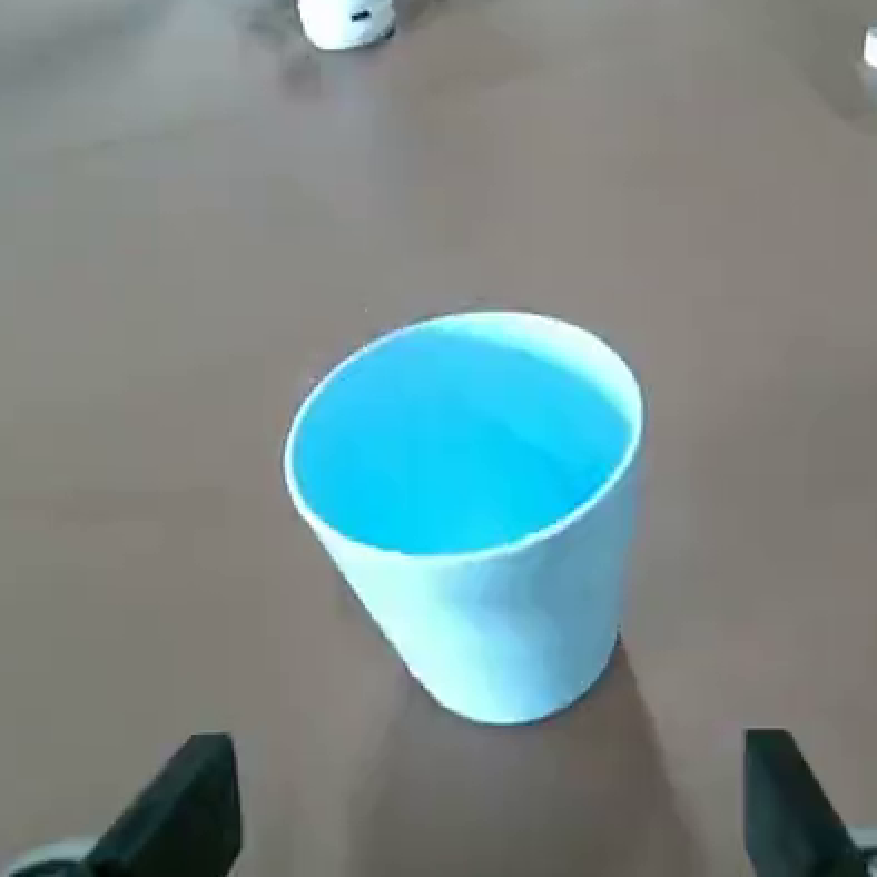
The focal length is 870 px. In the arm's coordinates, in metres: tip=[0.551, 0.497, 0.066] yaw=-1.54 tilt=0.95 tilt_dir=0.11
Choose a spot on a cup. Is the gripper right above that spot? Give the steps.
Cup: at (461, 459)
Going straight down, the gripper lands at: (539, 869)
Gap right in the picture ≈ -0.015 m
Gap up in the picture ≈ 0.088 m
Picture right, in the arm's axes = (cos(yaw), sin(yaw)) = (cos(-1.54), sin(-1.54)) = (0.031, -1.000)
Picture up, in the arm's axes = (-sin(yaw), cos(yaw)) = (1.000, 0.031)
Move = gap right · picture right + gap up · picture up = -0.015 · (0.031, -1.000) + 0.088 · (1.000, 0.031) = (0.088, 0.018) m
Target = tip + move = (0.551, 0.497) + (0.088, 0.018) = (0.639, 0.515) m
Length of the move = √(0.088² + 0.018²) = 0.090 m
Lined up (within 0.02 m)? 0.090 ≥ 0.02, so no
